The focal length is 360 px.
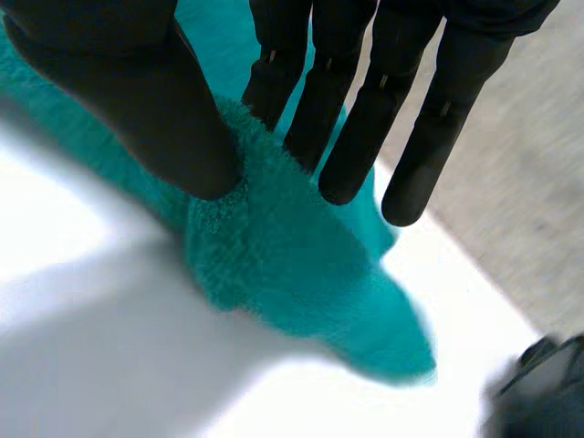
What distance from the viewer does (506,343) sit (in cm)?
39.5

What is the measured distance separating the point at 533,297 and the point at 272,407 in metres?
0.528

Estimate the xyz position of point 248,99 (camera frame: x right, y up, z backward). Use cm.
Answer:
(-1.5, 4.3, -13.2)

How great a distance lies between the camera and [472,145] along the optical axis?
0.541m

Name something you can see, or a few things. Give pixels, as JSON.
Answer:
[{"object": "fuzzy fabric", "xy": [284, 265]}]

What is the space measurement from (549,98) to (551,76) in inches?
1.11

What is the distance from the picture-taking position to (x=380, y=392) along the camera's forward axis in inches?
8.08

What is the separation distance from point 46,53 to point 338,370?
190mm

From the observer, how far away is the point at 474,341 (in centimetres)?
33.7

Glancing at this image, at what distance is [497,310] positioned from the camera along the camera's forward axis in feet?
1.539

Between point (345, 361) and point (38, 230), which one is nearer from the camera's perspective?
point (38, 230)

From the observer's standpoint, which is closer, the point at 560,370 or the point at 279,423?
the point at 279,423

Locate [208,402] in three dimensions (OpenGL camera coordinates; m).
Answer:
(-0.031, -0.072, -0.138)

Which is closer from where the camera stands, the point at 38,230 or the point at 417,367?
the point at 38,230

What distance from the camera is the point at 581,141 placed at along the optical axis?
0.471m

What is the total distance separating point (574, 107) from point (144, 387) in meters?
0.586

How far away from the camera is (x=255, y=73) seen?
0.431 ft

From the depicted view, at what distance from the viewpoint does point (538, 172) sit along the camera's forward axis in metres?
0.501
